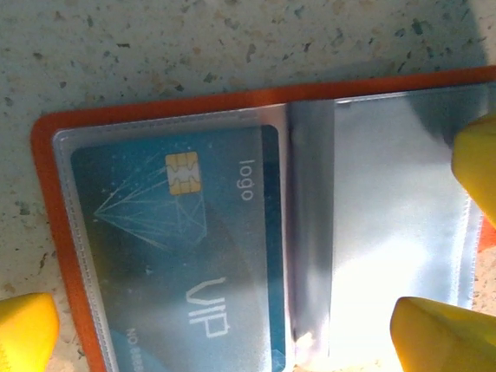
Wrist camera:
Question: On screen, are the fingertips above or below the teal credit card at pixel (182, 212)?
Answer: Below

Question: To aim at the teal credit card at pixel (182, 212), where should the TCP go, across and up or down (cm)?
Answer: 1.1 cm left and 2.5 cm up

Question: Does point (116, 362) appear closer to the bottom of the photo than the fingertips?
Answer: Yes

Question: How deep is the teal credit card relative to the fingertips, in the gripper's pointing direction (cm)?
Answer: Approx. 1.2 cm

